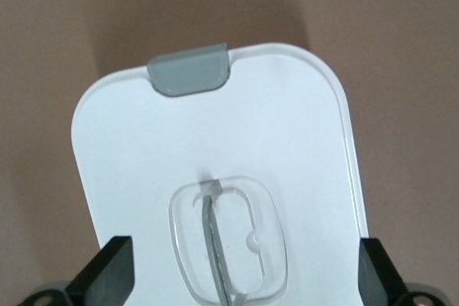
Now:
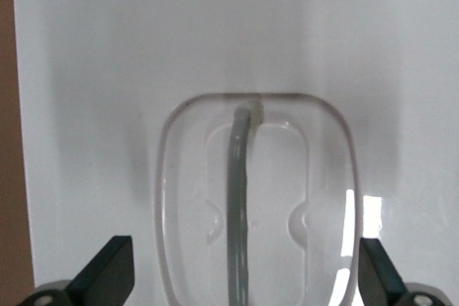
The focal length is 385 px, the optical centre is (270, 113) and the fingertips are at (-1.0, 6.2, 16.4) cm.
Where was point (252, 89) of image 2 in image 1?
[212, 178]
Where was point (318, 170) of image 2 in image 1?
[257, 212]
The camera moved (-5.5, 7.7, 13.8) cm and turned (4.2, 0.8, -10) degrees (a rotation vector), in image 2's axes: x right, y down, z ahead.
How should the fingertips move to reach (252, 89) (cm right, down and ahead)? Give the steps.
Same point in image 1: (212, 178)
Lens distortion: small
With the camera's turn undone = (212, 178) rotated by (-4.2, -0.8, 10) degrees = (193, 196)
Disparity in y = 196 − 89 = 107 px
Pixels from centre = 196 − 113 = 83 px
Depth = (focal length × move down − pixels from centre × move ahead) / disparity = (385 × 7.7 − 83 × 13.8) / 107 = (2964.5 − 1145.4) / 107 = 1819.1 / 107 = 17.0 cm
Right of the camera = (x − centre x) × depth / focal length = (252 − 270) × 17.0 / 385 = -0.8 cm
Down from the camera = (y − centre y) × depth / focal length = (89 − 113) × 17.0 / 385 = -1.1 cm
From the fingertips = (right, down, depth) − fingertips = (-0.8, -1.1, 17.0) − (-1.0, 6.2, 16.4) = (0.2, -7.3, 0.6) cm
If I closed now, would that point be between the fingertips? no
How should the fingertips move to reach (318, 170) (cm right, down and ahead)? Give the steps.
Same point in image 1: (257, 212)
Lens distortion: small
With the camera's turn undone = (257, 212) rotated by (-4.2, -0.8, 10) degrees = (231, 238)
Disparity in x = 231 − 318 = -87 px
Pixels from centre = 231 − 270 = -39 px
Depth = (focal length × move right − pixels from centre × move ahead) / disparity = (385 × (-5.5) − (-39) × 13.8) / (-87) = (-2117.5 − (-538.2)) / (-87) = -1579.3 / (-87) = 18.2 cm
Right of the camera = (x − centre x) × depth / focal length = (318 − 270) × 18.2 / 385 = 2.3 cm
Down from the camera = (y − centre y) × depth / focal length = (170 − 113) × 18.2 / 385 = 2.7 cm
From the fingertips = (right, down, depth) − fingertips = (2.3, 2.7, 18.2) − (-1.0, 6.2, 16.4) = (3.3, -3.5, 1.8) cm
If I closed now, would that point be between the fingertips? no
